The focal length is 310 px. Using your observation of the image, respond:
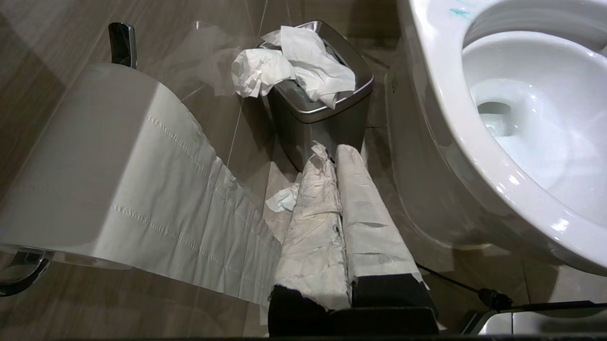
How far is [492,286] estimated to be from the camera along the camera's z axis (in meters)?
0.669

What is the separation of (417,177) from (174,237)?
59.6 centimetres

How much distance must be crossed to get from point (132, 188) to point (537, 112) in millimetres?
660

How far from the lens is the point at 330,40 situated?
0.635 meters

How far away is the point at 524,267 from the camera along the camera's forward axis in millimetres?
673

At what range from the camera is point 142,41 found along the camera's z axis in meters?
0.293

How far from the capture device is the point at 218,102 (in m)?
0.487

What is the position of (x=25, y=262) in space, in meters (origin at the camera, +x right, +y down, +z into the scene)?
(-0.129, 0.040, 0.143)

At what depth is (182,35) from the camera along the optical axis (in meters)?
0.363

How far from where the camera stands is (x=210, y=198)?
9.61 inches

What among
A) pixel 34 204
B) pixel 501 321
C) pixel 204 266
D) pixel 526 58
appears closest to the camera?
pixel 34 204

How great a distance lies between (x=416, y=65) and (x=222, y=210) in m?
0.362

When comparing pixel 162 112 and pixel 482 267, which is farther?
pixel 482 267

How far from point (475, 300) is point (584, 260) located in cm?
41.3

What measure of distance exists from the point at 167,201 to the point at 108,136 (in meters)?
0.050

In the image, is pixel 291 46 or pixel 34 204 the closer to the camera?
pixel 34 204

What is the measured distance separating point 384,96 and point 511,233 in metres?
0.657

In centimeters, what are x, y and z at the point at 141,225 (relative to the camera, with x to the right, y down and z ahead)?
(-8.5, 2.6, 16.3)

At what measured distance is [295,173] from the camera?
2.729ft

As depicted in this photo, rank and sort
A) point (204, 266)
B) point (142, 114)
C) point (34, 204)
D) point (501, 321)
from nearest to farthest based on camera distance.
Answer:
point (34, 204)
point (142, 114)
point (204, 266)
point (501, 321)

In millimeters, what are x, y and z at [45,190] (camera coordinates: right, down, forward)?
(-117, 7, 139)

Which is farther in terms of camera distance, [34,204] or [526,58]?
[526,58]

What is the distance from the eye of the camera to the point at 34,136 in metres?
0.198
